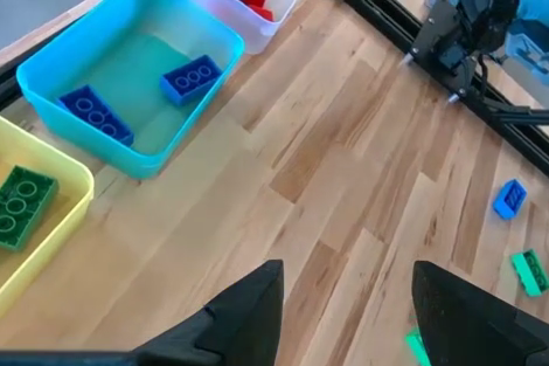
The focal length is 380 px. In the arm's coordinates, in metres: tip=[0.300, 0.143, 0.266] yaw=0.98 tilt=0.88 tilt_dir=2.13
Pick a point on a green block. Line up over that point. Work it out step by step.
Green block: pixel (7, 222)
Spot straight below the gripper: (197, 353)
Error right in the picture ≈ -0.162 m
Error up in the picture ≈ 0.090 m
Picture right, in the arm's axes = (cos(yaw), sin(yaw)) = (cos(0.98), sin(0.98)) = (0.557, 0.830)
Picture up, in the arm's axes = (-sin(yaw), cos(yaw)) = (-0.830, 0.557)
Move = error right × picture right + error up × picture up = -0.162 × (0.557, 0.830) + 0.090 × (-0.830, 0.557) = (-0.165, -0.084) m
Target = tip + move = (0.300, 0.143) + (-0.165, -0.084) = (0.135, 0.059) m
Length of the move = √((-0.165)² + (-0.084)²) = 0.185 m
Lined up before moving (within 0.02 m)? 0.185 ≥ 0.02, so no
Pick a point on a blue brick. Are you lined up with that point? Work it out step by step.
Blue brick: pixel (186, 83)
Spot straight below the gripper: (197, 353)
Error right in the picture ≈ -0.052 m
Error up in the picture ≈ 0.271 m
Picture right, in the arm's axes = (cos(yaw), sin(yaw)) = (cos(0.98), sin(0.98)) = (0.557, 0.830)
Picture up, in the arm's axes = (-sin(yaw), cos(yaw)) = (-0.830, 0.557)
Move = error right × picture right + error up × picture up = -0.052 × (0.557, 0.830) + 0.271 × (-0.830, 0.557) = (-0.254, 0.108) m
Target = tip + move = (0.300, 0.143) + (-0.254, 0.108) = (0.046, 0.251) m
Length of the move = √((-0.254)² + 0.108²) = 0.276 m
Lined up (within 0.02 m)? 0.276 ≥ 0.02, so no
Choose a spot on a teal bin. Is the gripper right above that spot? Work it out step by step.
Teal bin: pixel (137, 36)
Spot straight below the gripper: (197, 353)
Error right in the picture ≈ -0.111 m
Error up in the picture ≈ 0.329 m
Picture right, in the arm's axes = (cos(yaw), sin(yaw)) = (cos(0.98), sin(0.98)) = (0.557, 0.830)
Picture up, in the arm's axes = (-sin(yaw), cos(yaw)) = (-0.830, 0.557)
Move = error right × picture right + error up × picture up = -0.111 × (0.557, 0.830) + 0.329 × (-0.830, 0.557) = (-0.335, 0.091) m
Target = tip + move = (0.300, 0.143) + (-0.335, 0.091) = (-0.035, 0.234) m
Length of the move = √((-0.335)² + 0.091²) = 0.347 m
Lined up (within 0.02 m)? 0.347 ≥ 0.02, so no
